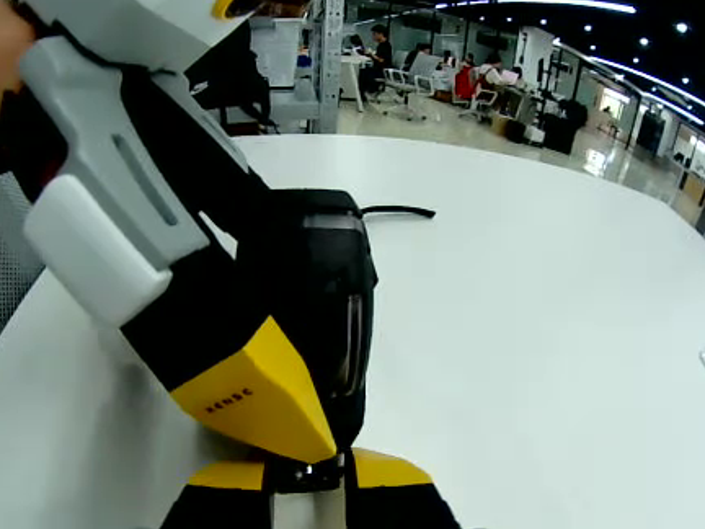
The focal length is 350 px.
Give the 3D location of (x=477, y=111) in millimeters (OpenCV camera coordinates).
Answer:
(1892, -2271, 4557)

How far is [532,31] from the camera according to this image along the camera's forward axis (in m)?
4.320

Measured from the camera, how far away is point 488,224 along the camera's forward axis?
31.0 centimetres

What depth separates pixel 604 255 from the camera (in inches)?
11.94

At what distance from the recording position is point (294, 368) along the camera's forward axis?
8.5cm

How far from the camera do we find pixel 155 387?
139 millimetres

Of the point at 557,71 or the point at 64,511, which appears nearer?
the point at 64,511

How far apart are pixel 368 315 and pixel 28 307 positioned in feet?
0.773

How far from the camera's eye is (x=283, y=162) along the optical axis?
381 millimetres

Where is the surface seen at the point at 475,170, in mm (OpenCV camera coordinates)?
(167, -126, 432)

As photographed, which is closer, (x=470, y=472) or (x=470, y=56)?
(x=470, y=472)

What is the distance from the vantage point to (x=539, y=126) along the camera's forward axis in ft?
13.163

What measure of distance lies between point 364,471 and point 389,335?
0.104 meters

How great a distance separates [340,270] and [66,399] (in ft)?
0.507

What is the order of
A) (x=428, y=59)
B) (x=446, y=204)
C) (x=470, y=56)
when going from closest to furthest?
(x=446, y=204)
(x=428, y=59)
(x=470, y=56)

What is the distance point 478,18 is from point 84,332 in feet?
22.131

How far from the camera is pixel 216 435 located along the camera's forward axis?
12.6 centimetres

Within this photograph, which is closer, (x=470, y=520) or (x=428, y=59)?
(x=470, y=520)

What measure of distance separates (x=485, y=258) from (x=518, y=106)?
16.320ft

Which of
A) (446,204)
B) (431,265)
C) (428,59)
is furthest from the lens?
(428,59)

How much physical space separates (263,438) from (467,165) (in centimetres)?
44.9

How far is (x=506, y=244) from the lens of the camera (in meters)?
0.286

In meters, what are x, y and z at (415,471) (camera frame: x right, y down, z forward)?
(0.019, 0.058, 0.084)
